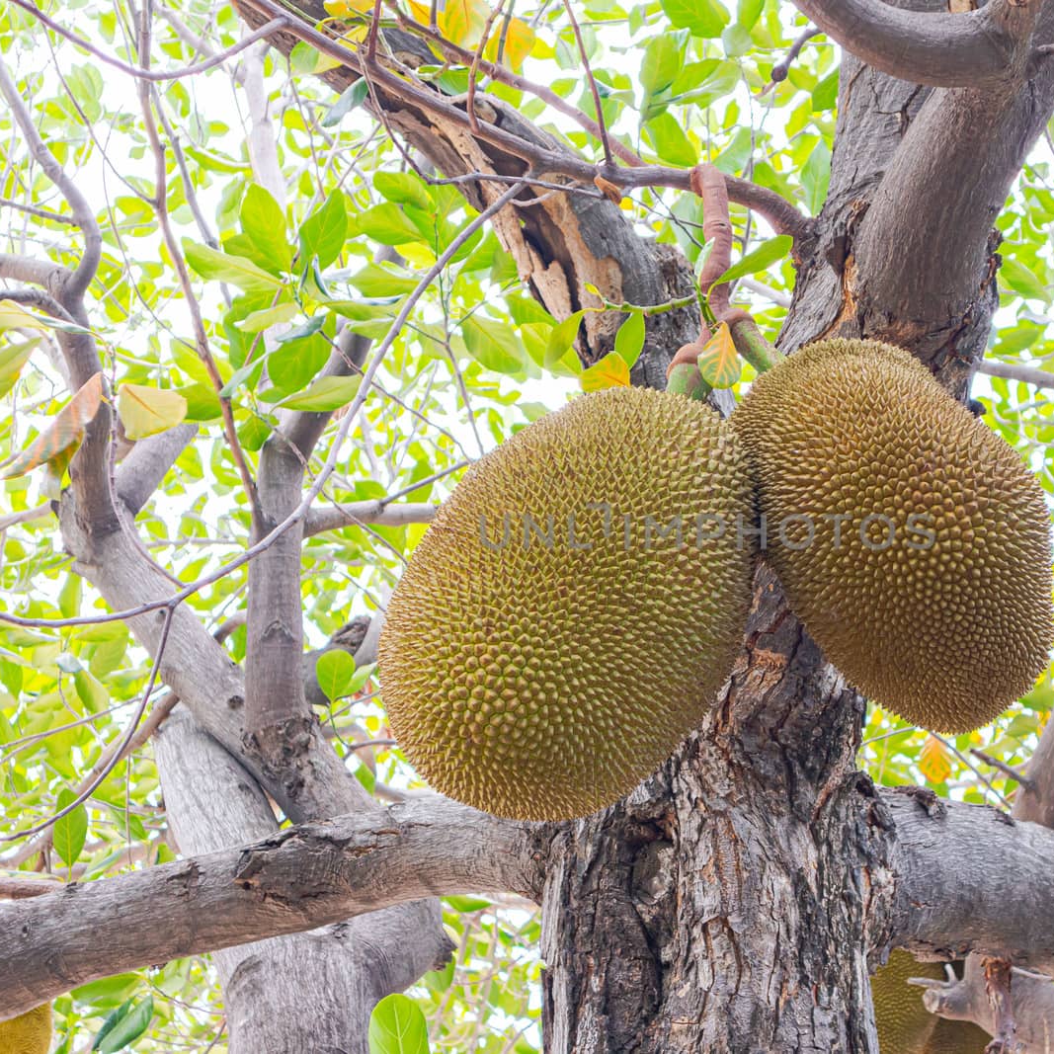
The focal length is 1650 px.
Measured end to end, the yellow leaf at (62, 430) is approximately 0.10 meters.
